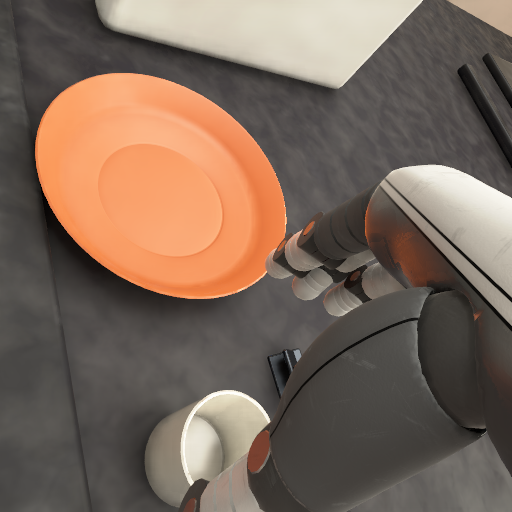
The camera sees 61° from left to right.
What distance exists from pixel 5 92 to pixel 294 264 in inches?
14.67

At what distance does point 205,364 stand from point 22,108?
318 mm

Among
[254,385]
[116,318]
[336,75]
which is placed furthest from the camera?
[336,75]

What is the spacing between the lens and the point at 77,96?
45.3 centimetres

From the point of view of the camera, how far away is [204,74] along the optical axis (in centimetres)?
65.0

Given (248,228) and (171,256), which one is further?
(248,228)

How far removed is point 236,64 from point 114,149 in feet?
1.02

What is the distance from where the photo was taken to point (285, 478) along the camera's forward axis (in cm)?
12.1

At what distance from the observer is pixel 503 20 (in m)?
2.61

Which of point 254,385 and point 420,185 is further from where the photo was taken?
point 254,385

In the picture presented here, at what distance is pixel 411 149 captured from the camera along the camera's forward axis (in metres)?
0.91

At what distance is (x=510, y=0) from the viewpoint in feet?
8.10

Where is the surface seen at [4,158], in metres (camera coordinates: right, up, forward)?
(-0.234, 0.091, 0.407)

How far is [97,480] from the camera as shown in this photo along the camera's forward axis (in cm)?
35.1

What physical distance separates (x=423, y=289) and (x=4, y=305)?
0.35 metres

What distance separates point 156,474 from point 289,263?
0.22 metres

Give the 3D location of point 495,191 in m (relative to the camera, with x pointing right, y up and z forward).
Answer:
(0.069, 0.018, 0.125)

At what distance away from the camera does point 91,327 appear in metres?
0.40

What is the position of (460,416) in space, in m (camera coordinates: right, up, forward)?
(0.044, -0.035, 0.095)

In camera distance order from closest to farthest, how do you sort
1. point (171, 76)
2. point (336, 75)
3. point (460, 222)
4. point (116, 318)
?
point (460, 222) → point (116, 318) → point (171, 76) → point (336, 75)

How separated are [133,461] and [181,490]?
0.07 m

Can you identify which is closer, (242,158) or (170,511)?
(170,511)

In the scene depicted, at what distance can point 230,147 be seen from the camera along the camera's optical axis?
0.57m
